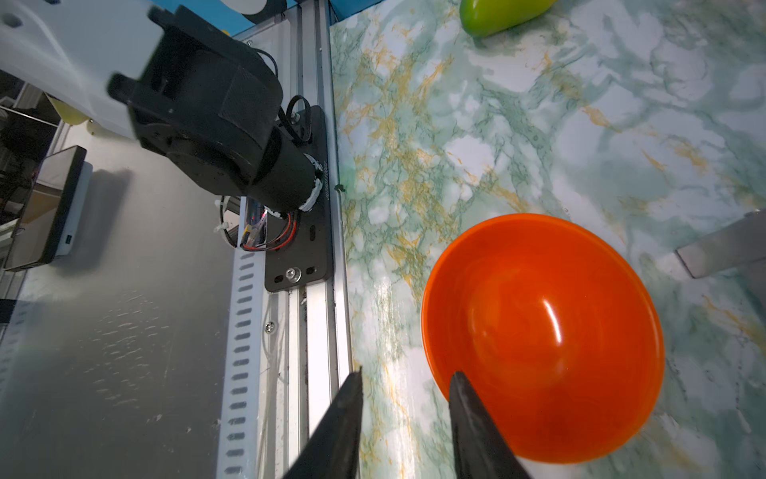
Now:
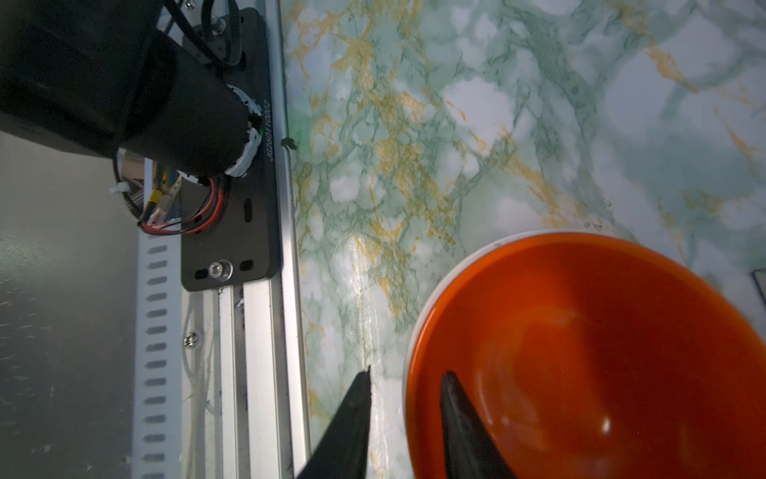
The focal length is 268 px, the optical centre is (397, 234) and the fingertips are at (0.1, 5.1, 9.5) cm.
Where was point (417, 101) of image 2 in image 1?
[427, 154]
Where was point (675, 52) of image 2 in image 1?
[602, 108]
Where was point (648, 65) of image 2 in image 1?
[584, 117]
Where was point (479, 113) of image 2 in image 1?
[470, 158]
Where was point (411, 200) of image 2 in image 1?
[425, 219]
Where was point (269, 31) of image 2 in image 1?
[326, 118]
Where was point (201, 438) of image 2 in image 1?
[273, 401]
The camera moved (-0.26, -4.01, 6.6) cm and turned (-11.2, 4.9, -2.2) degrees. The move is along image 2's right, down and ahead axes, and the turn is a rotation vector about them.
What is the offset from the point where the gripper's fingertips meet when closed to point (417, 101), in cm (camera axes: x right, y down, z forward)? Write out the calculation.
Match in image 1: (427, 154)
Lens distortion: small
Without the rotation = (427, 154) rotated by (11.2, -4.9, 2.2) degrees = (410, 94)
Disparity in x = 410 - 417 = -7 px, too small to triangulate
Depth: about 18.9 cm
Right of the camera: about 1.4 cm
Down from the camera: about -8.7 cm
From the fingertips = (right, down, depth) - fingertips = (1.4, -8.7, 18.9) - (0.1, 5.1, 9.5) = (1.3, -13.8, 9.4) cm
Between the fingers? no
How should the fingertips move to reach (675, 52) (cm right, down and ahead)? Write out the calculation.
Match in image 1: (602, 108)
Lens distortion: small
Without the rotation = (602, 108) rotated by (11.2, -4.9, 2.2) degrees = (594, 56)
Disparity in x = 594 - 675 = -81 px
Pixels from centre = 594 - 397 = 197 px
Depth = (focal length * move right - pixels from centre * move ahead) / disparity = (268 * (-0.26) - 197 * 6.6) / (-81) = (-69.68 - 1300.2) / (-81) = -1369.88 / (-81) = 16.9 cm
Right of the camera: about 17.6 cm
Down from the camera: about -10.8 cm
From the fingertips = (right, down, depth) - fingertips = (17.6, -10.8, 16.9) - (0.1, 5.1, 9.5) = (17.5, -15.9, 7.4) cm
Between the fingers? no
